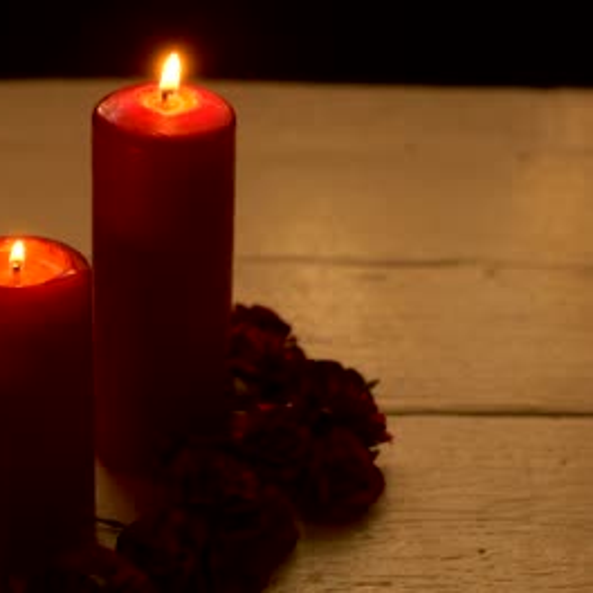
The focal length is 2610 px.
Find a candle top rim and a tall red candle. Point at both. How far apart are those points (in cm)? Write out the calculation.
Candle top rim: at (169, 117), depth ≈ 124.9 cm
Tall red candle: at (160, 268), depth ≈ 125.6 cm
Gap in the image plane ≈ 7.2 cm
Depth gap = 125.6 - 124.9 = 0.7 cm
Straight-line distance = √(gap in the image plane² + depth gap²) = √(7.2² + 0.7²) = 7.2 cm
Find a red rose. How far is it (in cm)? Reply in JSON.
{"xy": [340, 479], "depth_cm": 126.1}
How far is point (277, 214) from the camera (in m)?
1.570
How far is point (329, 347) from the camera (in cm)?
141.5
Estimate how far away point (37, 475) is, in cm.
121.0
